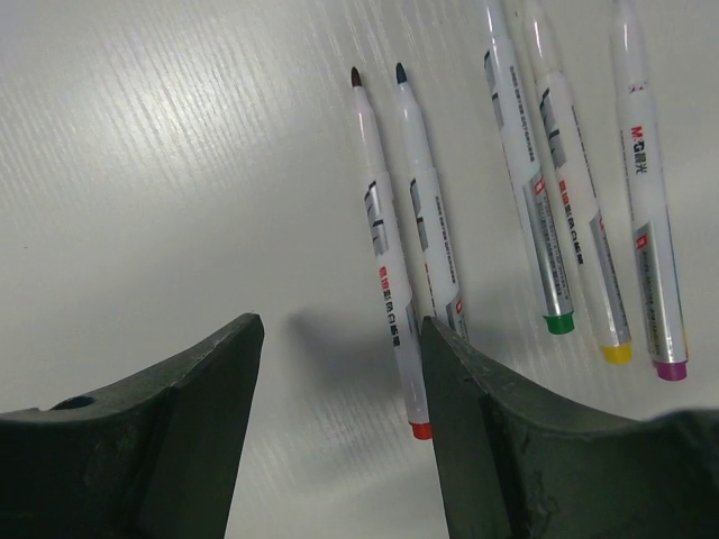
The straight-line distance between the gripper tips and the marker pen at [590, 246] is 8.2 cm.
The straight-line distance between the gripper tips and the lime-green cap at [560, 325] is 6.9 cm.
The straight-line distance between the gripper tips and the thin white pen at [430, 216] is 4.5 cm.
